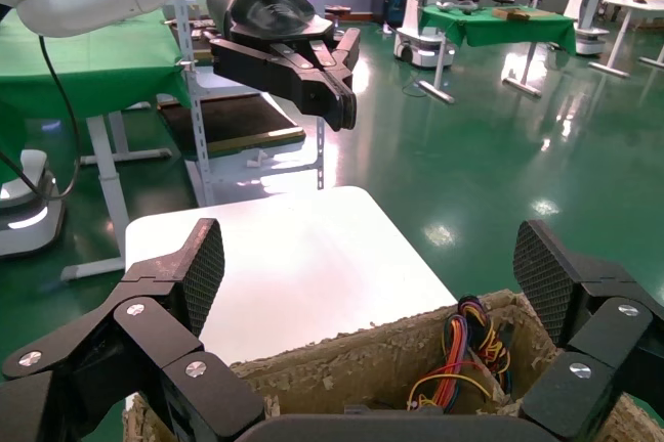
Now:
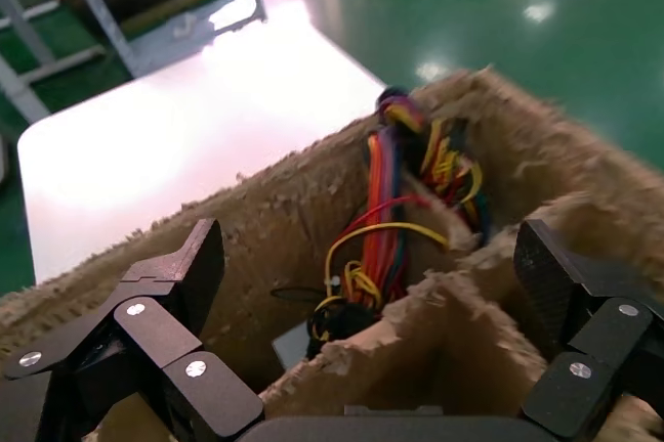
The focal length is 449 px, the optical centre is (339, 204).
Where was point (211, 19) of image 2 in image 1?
[278, 159]
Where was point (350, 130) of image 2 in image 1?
[439, 312]
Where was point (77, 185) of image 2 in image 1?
hidden
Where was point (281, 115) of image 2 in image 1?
[342, 264]
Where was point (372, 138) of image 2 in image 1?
[455, 321]
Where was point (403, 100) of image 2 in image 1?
[476, 305]
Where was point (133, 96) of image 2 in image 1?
[225, 216]
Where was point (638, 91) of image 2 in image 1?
hidden
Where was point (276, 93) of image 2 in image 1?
[340, 245]
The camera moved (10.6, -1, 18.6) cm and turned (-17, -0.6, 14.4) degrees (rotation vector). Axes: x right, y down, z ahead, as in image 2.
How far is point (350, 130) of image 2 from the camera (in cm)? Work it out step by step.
Same point in image 1: (439, 312)
Lens distortion: small
Without the rotation = (439, 312) rotated by (17, 0.6, -14.4) degrees = (449, 150)
Shift in x = 449 - 350 = 99 px
Pixels from centre = 449 - 339 = 110 px
Depth = (focal length · move right - pixels from centre · move ahead) / shift = (449 · 10.6 - 110 · 18.6) / 99 = (4759.4 - 2046) / 99 = 2713.4 / 99 = 27.4 cm
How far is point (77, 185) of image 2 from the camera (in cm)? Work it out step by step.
Same point in image 1: hidden, so can't triangulate
Estimated depth ≈ 70.1 cm
